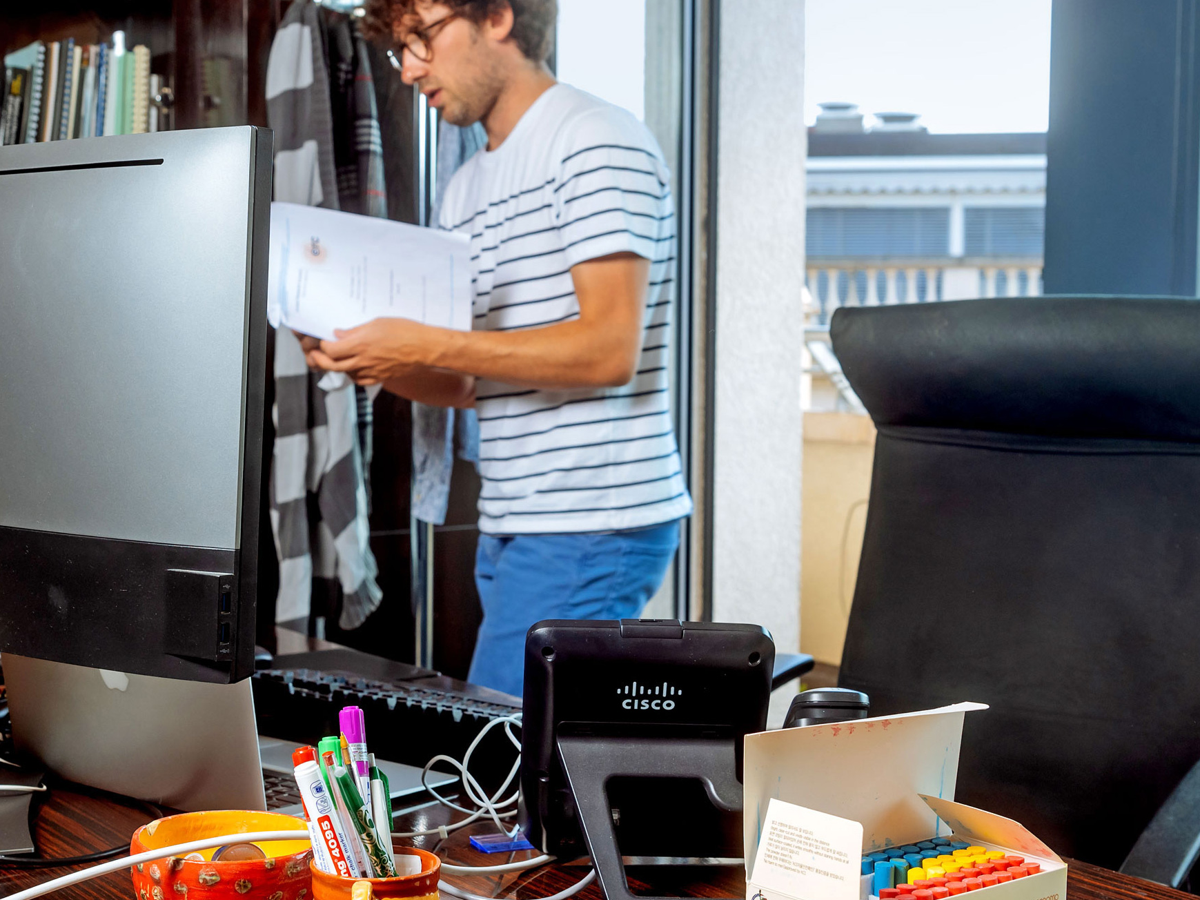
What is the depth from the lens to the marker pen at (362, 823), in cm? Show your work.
Opposite edges: (329, 754), (387, 877)
Physical size across the view ≈ 6.8 cm
Apparent size = sqrt((387 - 329)^2 + (877 - 754)^2) = 136 px
Focal length ≈ 1300 px
Depth = focal length * physical size / apparent size = 1300 * 6.8 / 136 = 65.0 cm
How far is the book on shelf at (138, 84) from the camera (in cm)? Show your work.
Opposite edges: (138, 45), (135, 133)
Physical size across the view ≈ 17.0 cm
Apparent size = sqrt((138 - 135)^2 + (133 - 45)^2) = 88 px
Depth = focal length * physical size / apparent size = 1300 * 17.0 / 88 = 251.1 cm
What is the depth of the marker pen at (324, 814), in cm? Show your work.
Opposite edges: (309, 746), (339, 877)
Physical size across the view ≈ 6.7 cm
Apparent size = sqrt((339 - 309)^2 + (877 - 746)^2) = 134 px
Depth = focal length * physical size / apparent size = 1300 * 6.7 / 134 = 65.0 cm
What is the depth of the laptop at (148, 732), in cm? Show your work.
Opposite edges: (10, 724), (264, 750)
Physical size across the view ≈ 18.5 cm
Apparent size = sqrt((264 - 10)^2 + (750 - 724)^2) = 255 px
Depth = focal length * physical size / apparent size = 1300 * 18.5 / 255 = 94.3 cm
